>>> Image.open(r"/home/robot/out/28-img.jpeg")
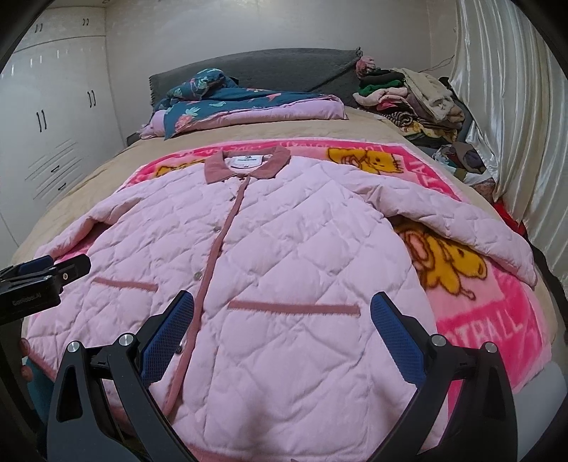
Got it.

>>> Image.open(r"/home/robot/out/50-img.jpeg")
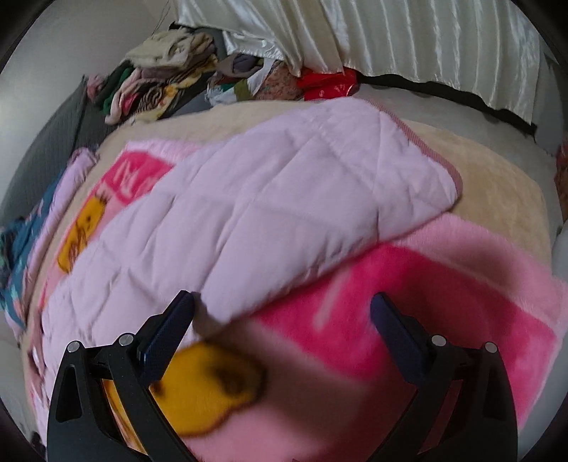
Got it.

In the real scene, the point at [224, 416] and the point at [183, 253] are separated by 91 millimetres, point to point.
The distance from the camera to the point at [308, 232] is 95 millimetres.
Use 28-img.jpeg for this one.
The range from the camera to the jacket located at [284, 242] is 297 millimetres.
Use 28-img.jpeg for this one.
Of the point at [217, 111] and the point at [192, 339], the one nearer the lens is the point at [192, 339].
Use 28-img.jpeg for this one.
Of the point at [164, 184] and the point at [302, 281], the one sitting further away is the point at [164, 184].
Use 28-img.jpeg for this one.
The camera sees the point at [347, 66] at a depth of 1545 millimetres.
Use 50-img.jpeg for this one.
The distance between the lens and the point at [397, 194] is 96 millimetres.
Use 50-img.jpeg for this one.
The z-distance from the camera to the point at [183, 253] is 109 millimetres.
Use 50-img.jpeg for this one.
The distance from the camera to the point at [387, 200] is 95 millimetres.
